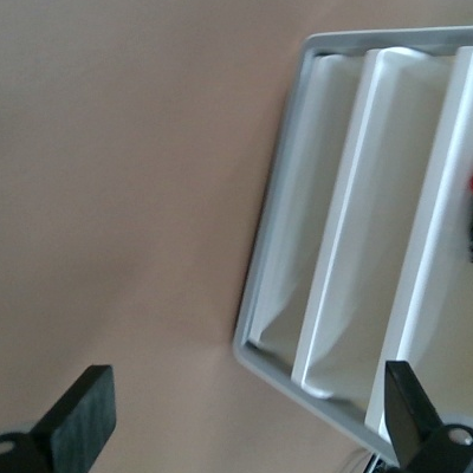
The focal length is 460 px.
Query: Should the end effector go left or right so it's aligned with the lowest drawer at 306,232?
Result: Confirmed: right.
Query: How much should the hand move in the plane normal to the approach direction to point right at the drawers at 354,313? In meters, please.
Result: You'd move 0.066 m right and 0.041 m down.
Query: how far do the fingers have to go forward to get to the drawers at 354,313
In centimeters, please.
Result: Approx. 18.3 cm.
